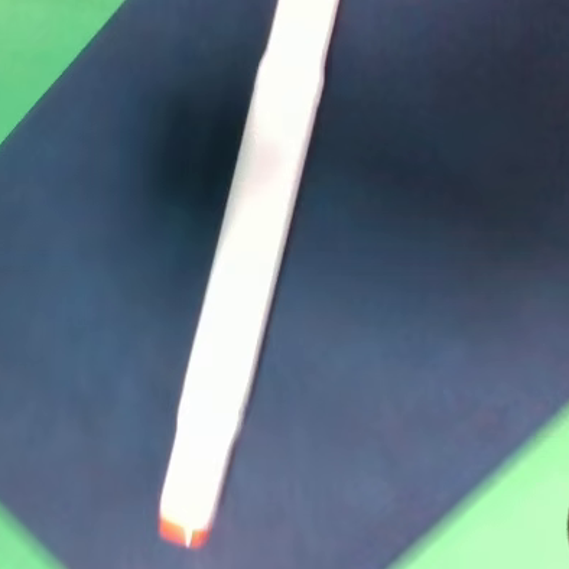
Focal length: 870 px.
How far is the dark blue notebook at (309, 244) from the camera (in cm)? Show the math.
Actual span: about 16.5 cm
Opposite edges: (95, 38), (519, 445)
Apparent span = sqrt((519 - 95)^2 + (445 - 38)^2) = 588 px
Depth = focal length * actual span / apparent span = 870 * 16.5 / 588 = 24.4 cm
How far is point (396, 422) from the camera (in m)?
0.242
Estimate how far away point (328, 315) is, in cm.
24.5
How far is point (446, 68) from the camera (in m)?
0.240
